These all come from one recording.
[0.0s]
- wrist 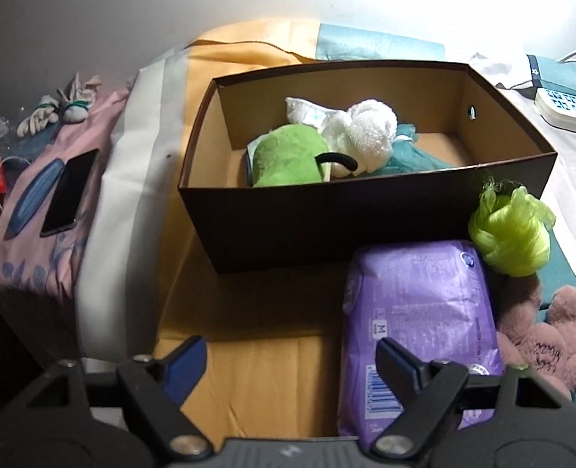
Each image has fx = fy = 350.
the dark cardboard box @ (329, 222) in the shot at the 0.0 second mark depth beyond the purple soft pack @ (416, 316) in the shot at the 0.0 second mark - 2.0in
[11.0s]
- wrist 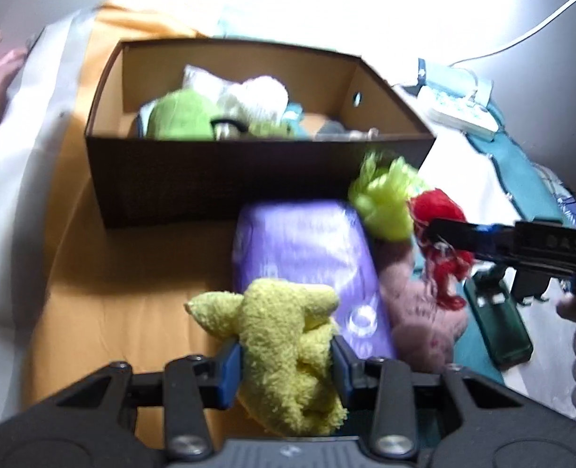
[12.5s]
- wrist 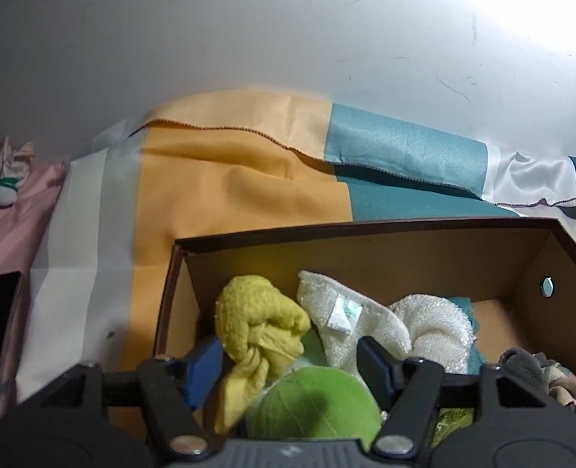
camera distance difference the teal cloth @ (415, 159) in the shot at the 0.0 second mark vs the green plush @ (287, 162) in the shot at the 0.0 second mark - 2.6in
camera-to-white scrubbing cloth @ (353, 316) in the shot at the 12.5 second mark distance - 9.8in
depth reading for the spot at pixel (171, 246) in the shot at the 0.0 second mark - 15.1in
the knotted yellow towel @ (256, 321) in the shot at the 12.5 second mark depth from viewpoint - 8.4in
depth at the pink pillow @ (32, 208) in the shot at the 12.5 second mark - 16.5in
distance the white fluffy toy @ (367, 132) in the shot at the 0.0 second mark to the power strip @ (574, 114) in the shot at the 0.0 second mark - 16.6in
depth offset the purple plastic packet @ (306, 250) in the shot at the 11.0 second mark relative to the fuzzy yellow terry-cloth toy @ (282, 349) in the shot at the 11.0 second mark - 4.9in
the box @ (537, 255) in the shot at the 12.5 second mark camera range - 10.8in
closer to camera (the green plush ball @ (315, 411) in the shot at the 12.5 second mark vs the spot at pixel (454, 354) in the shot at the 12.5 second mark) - The green plush ball @ (315, 411) in the shot at the 12.5 second mark
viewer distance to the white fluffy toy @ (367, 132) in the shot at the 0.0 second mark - 13.1in
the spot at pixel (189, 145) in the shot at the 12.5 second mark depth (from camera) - 14.3in
